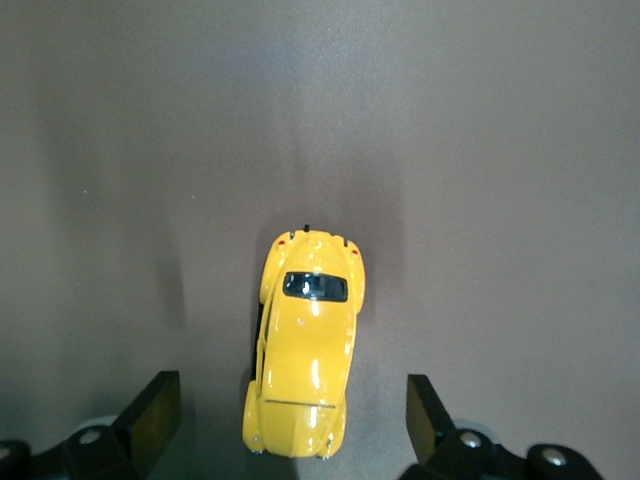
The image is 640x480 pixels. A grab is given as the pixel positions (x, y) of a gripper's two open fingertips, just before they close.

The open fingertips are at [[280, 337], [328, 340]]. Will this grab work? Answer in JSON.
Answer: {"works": false, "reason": "too_narrow"}

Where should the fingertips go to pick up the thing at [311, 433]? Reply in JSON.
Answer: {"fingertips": [[236, 332], [370, 345]]}

